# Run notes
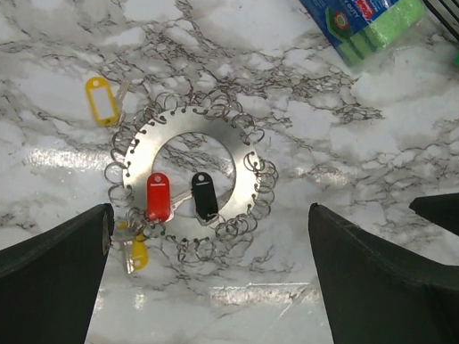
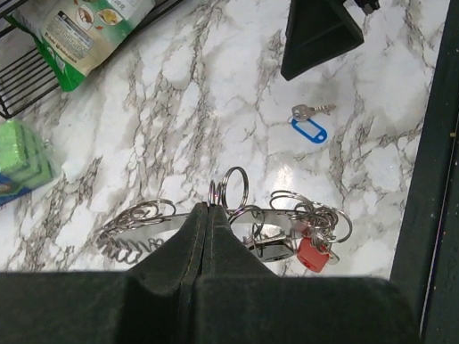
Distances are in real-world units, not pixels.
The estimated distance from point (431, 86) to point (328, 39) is 0.211m.
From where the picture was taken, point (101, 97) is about 0.511m away.
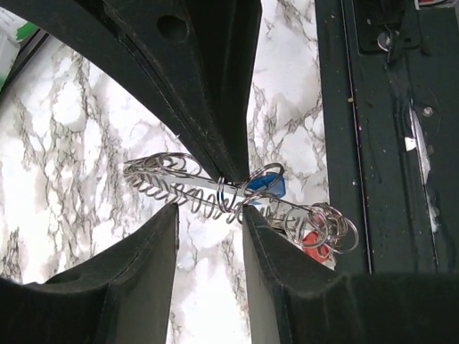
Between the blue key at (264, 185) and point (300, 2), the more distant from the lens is point (300, 2).
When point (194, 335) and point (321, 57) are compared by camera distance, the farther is point (321, 57).
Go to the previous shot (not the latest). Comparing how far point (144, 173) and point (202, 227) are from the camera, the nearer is point (202, 227).
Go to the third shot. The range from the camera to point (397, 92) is 0.405m.
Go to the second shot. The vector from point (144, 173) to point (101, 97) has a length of 0.151m.
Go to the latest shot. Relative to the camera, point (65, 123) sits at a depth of 0.459m.
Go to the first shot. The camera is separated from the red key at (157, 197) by 0.334m.
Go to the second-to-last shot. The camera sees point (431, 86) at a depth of 0.422m.
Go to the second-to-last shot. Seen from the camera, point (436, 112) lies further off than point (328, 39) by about 0.121m.
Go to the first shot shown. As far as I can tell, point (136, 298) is 0.335m from the camera.
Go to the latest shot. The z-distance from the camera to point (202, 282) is 0.377m.
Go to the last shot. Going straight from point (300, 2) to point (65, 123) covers 0.352m.
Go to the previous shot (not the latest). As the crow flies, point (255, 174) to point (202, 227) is 0.308m.
